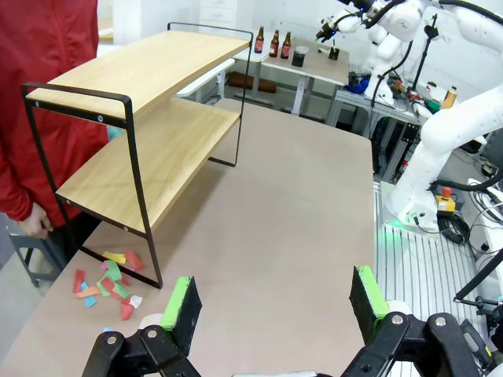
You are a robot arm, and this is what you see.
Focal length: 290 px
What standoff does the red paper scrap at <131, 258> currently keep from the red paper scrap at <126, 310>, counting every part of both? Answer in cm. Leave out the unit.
7.8
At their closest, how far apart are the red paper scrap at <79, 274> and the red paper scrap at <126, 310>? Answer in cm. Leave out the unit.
9.4
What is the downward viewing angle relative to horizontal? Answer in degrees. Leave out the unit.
42
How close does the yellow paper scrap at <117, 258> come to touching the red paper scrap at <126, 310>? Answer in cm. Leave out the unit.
9.2
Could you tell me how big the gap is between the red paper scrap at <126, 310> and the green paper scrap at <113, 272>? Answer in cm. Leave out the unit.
5.4
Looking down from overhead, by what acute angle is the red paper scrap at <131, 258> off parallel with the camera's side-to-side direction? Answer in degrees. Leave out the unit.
41
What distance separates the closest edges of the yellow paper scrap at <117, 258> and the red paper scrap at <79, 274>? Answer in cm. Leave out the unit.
5.6
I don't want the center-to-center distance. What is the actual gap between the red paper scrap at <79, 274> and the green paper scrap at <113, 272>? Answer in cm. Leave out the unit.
4.9
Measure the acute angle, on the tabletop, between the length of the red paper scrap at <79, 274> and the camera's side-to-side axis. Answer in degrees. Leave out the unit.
88
